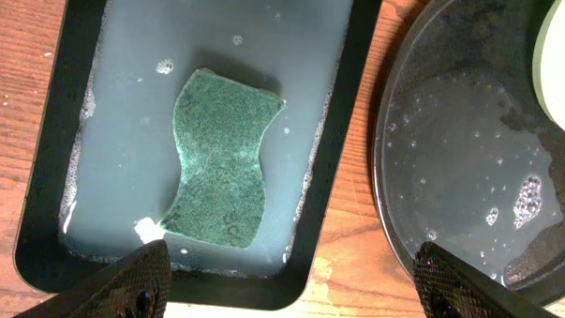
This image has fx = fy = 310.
> Robot, is the green sponge at column 220, row 159 under 66 millimeters from your finger tips? (Y/N)
N
> How far forward is the black tray at column 460, row 168, measured from the fingertips along where the gripper points (mm)? Leave out the unit.
185
> Does the black tray at column 460, row 168 appear on the right-hand side relative to the gripper? (Y/N)
Y
